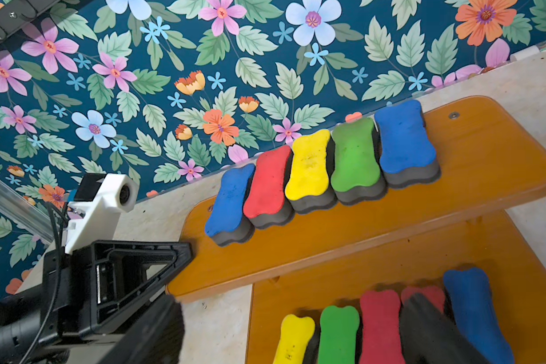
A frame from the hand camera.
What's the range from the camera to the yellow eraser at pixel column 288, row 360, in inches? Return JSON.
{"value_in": 10.6}
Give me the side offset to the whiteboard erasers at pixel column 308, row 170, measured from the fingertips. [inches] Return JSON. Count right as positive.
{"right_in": 0.8}
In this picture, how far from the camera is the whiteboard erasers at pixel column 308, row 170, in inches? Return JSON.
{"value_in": 9.2}
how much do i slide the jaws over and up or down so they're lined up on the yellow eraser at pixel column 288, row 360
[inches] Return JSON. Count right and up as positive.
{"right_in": 0.2, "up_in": -7.9}
